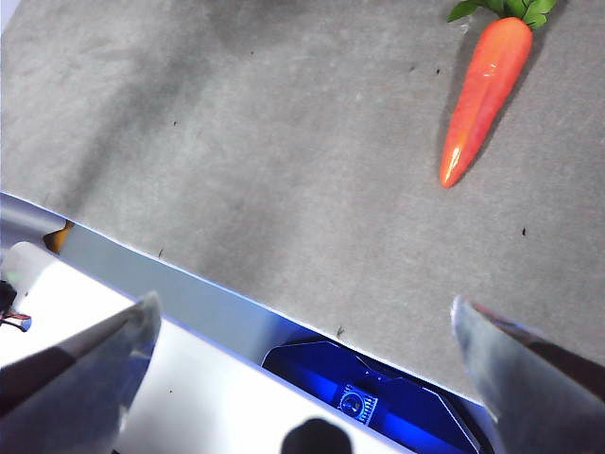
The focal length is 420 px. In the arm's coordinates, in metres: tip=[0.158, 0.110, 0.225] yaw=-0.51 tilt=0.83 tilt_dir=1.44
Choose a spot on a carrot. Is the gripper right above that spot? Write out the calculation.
Carrot: at (485, 92)
Going straight down, the gripper lands at: (414, 361)
Offset right in the picture ≈ 0.076 m
Offset up in the picture ≈ 0.195 m
Picture right, in the arm's axes = (cos(yaw), sin(yaw)) = (cos(-0.51), sin(-0.51)) = (0.873, -0.488)
Picture up, in the arm's axes = (-sin(yaw), cos(yaw)) = (0.488, 0.873)
Move = offset right * picture right + offset up * picture up = 0.076 * (0.873, -0.488) + 0.195 * (0.488, 0.873) = (0.162, 0.133) m
Goal = tip + move = (0.158, 0.110) + (0.162, 0.133) = (0.320, 0.243) m
Distance to move = sqrt(0.162^2 + 0.133^2) = 0.210 m
Lined up (within 0.02 m)? 0.210 >= 0.02, so no
